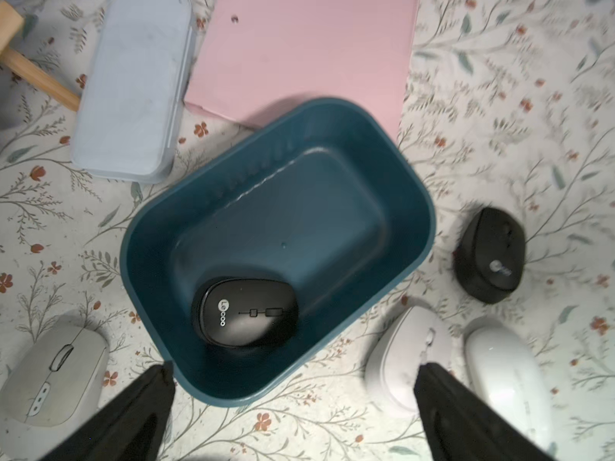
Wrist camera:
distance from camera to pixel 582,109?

about 34.7 cm

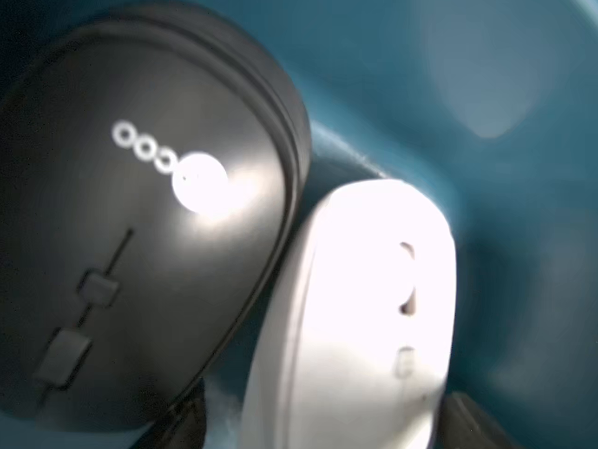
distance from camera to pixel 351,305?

about 7.5 cm

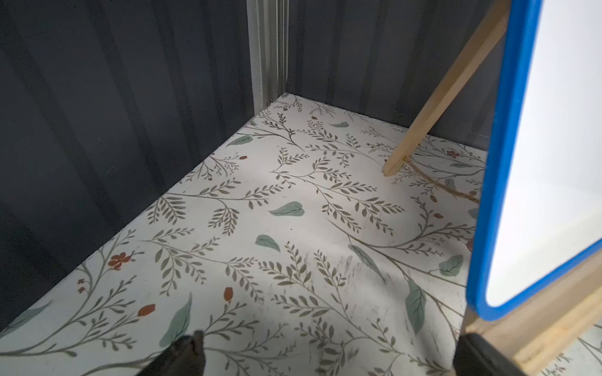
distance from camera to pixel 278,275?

about 20.4 cm

